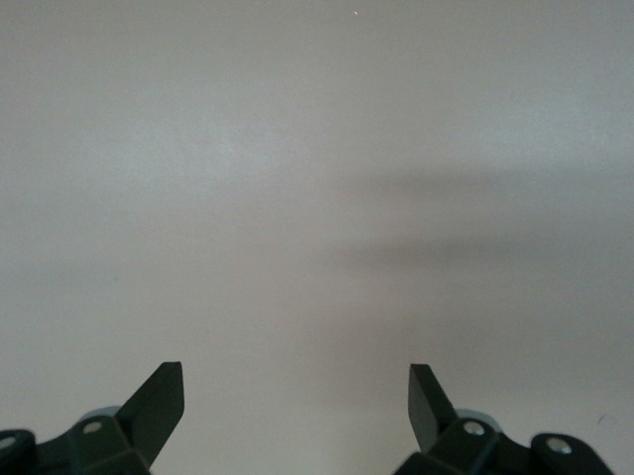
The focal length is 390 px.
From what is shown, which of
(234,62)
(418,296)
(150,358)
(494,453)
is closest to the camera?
(494,453)

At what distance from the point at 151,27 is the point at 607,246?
2.196 feet

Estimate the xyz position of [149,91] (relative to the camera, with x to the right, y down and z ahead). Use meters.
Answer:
(-0.225, -0.199, 0.503)

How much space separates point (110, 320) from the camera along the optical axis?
568mm

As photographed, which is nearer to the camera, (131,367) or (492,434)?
(492,434)

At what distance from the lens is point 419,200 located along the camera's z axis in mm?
515

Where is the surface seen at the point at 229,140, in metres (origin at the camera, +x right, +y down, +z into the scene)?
(-0.120, -0.137, 0.511)

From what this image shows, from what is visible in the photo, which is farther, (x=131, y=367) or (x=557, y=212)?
(x=131, y=367)

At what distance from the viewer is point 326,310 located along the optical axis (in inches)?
21.80

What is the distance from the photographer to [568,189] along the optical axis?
0.503 metres

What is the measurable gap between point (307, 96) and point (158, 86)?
0.642ft

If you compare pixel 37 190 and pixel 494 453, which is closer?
pixel 494 453

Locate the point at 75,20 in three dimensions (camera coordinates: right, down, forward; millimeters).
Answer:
(-314, -286, 492)

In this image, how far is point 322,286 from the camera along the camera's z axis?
547mm

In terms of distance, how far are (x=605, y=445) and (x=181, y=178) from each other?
76.3cm

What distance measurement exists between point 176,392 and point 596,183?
1.853 ft

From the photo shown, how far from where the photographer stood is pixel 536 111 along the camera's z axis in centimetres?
48.5

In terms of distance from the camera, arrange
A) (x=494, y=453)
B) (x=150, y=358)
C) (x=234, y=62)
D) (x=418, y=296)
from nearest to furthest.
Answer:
(x=494, y=453) < (x=234, y=62) < (x=418, y=296) < (x=150, y=358)

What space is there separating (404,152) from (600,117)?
24.9 centimetres

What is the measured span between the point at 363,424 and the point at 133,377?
1.219ft

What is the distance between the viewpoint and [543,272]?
0.528 metres

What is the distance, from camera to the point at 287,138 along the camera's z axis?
0.506m

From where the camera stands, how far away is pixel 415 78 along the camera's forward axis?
486 mm
